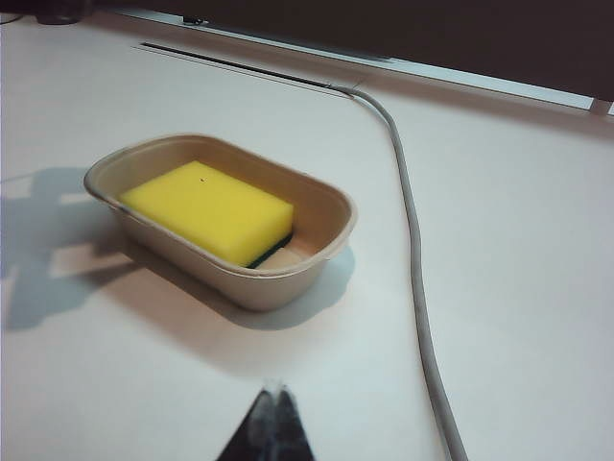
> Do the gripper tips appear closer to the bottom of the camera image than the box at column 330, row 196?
yes
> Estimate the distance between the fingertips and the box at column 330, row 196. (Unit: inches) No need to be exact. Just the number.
8
